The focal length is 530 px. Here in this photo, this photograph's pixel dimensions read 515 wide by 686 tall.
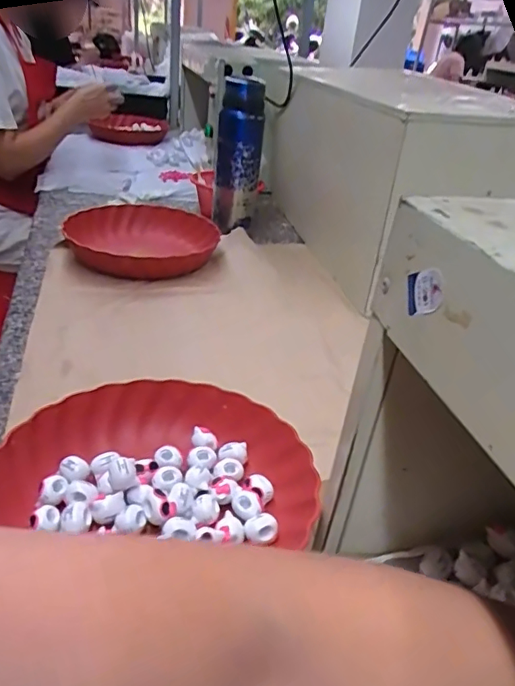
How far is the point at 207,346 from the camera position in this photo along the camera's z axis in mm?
830

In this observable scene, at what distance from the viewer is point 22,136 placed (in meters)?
1.30

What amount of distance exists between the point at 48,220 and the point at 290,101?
1.889ft

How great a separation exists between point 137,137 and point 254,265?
126.3cm

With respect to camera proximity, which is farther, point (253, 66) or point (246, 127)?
point (253, 66)

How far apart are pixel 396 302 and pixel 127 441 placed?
326 millimetres

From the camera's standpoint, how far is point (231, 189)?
102.2 centimetres

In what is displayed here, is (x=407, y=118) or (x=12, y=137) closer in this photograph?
(x=407, y=118)

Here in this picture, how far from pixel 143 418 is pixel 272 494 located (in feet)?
0.49

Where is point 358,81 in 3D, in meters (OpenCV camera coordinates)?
(0.267, -0.689, 1.397)

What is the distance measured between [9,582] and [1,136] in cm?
134.3

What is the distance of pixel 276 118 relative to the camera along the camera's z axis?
1232 mm

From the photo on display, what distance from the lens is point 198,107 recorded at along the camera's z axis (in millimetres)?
2441

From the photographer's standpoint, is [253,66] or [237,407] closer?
[237,407]

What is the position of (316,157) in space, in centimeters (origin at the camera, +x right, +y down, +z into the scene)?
(13.8, -43.6, 124.7)

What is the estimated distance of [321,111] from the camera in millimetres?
1126

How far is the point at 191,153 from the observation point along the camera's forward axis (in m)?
1.89

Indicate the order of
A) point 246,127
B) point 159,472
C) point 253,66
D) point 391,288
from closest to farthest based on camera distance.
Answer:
point 391,288 < point 159,472 < point 246,127 < point 253,66

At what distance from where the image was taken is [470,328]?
215 millimetres

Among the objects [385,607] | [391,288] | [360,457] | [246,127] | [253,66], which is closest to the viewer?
[385,607]

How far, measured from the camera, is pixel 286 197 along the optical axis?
1.42 meters

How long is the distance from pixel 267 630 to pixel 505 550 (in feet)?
0.83

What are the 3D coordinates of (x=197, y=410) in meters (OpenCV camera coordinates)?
(-0.058, 0.066, 0.515)
